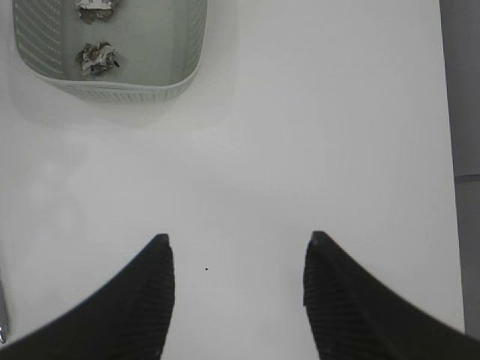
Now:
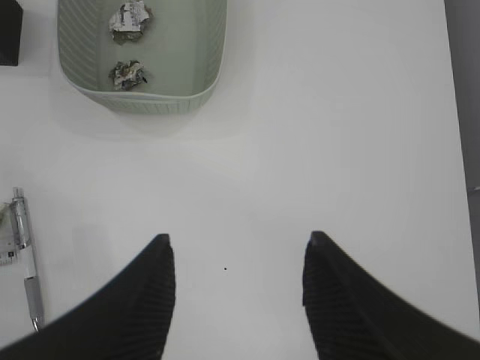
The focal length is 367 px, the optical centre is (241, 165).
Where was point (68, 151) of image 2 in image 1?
[31, 144]
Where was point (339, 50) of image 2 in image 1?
[328, 35]
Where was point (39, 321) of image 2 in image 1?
[4, 332]
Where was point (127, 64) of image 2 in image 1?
[97, 46]
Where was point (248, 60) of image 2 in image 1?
[231, 43]
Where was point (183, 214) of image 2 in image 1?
[161, 212]
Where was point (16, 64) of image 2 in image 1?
out of view
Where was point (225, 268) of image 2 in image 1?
[207, 269]
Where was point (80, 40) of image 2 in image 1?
[41, 19]
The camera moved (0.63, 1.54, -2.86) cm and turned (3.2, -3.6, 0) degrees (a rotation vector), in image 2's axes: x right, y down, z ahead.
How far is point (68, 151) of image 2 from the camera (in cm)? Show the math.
In image 1: (31, 144)
Lens distortion: small
With the camera's turn undone = (31, 144) rotated by (-3.2, 3.6, 0) degrees = (61, 165)
Parallax in y = 165 - 151 = 14 px
Pixels from centre = 165 - 165 = 0 px
Depth = (focal length * move down - pixels from centre * move ahead) / parallax = (367 * 1.54 - 0 * (-2.86)) / 14 = (565.18 - 0) / 14 = 565.18 / 14 = 40.4 cm
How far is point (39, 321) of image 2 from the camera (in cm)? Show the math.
In image 1: (4, 332)
Lens distortion: small
With the camera's turn undone = (4, 332) rotated by (-3.2, 3.6, 0) degrees = (30, 350)
Parallax in y = 350 - 321 = 29 px
Pixels from centre = 350 - 165 = 185 px
Depth = (focal length * move down - pixels from centre * move ahead) / parallax = (367 * 1.54 - 185 * (-2.86)) / 29 = (565.18 - (-529.1)) / 29 = 1094.28 / 29 = 37.7 cm
